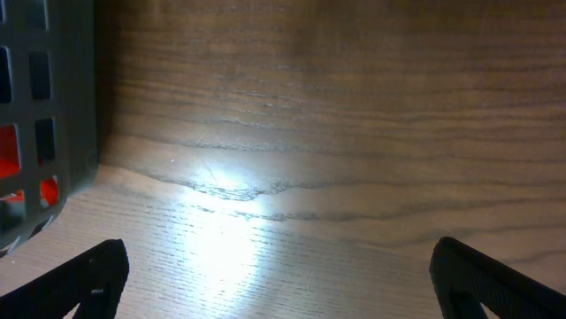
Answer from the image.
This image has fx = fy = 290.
camera to pixel x=479, y=105 longer than camera to pixel x=111, y=123? -> No
In this picture, how far from the camera is pixel x=370, y=92? Answer in inches. Answer in a sentence. -> In camera coordinates, pixel x=370, y=92 has a depth of 6.9 inches.
Pixel x=191, y=160 and pixel x=296, y=185: distance? Answer in inches. Answer in a sentence. -> The real-world distance between pixel x=191, y=160 and pixel x=296, y=185 is approximately 3.1 inches.
Please report the distance between the lens and pixel x=268, y=239. Answer in inches. Answer in a sentence. -> The distance between the camera and pixel x=268, y=239 comes out to 8.4 inches.
